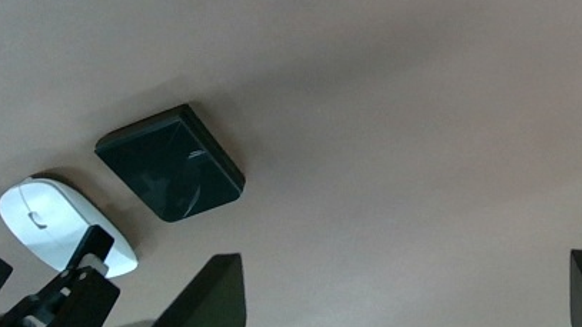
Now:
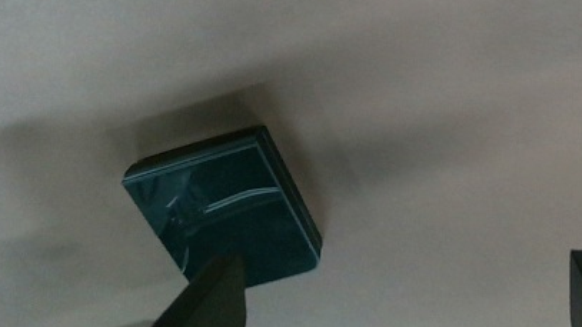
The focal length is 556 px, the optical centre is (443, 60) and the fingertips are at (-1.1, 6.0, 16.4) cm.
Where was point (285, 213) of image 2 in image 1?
[214, 166]
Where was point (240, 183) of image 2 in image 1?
[183, 149]
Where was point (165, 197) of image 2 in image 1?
[134, 160]
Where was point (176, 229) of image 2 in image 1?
[145, 181]
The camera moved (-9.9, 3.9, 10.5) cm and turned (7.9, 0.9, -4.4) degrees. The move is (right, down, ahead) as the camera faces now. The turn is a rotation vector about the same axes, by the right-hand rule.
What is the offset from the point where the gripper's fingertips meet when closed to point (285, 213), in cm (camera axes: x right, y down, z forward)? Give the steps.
Same point in image 1: (214, 166)
Lens distortion: small
Corrected for the turn = (214, 166) rotated by (-7.9, -0.9, 4.4) degrees = (185, 230)
Shift in x = 185 - 285 = -100 px
Pixels from centre = 185 - 443 = -258 px
Depth = (focal length * move right - pixels from centre * move ahead) / shift = (556 * (-9.9) - (-258) * 10.5) / (-100) = (-5504.4 - (-2709)) / (-100) = -2795.4 / (-100) = 28.0 cm
Right of the camera = (x - centre x) * depth / focal length = (285 - 443) * 28.0 / 556 = -8.0 cm
Down from the camera = (y - centre y) * depth / focal length = (213 - 60) * 28.0 / 556 = 7.7 cm
Offset = (right, down, depth) - fingertips = (-8.0, 7.7, 28.0) - (-1.1, 6.0, 16.4) = (-6.9, 1.7, 11.6) cm
Between the fingers? no
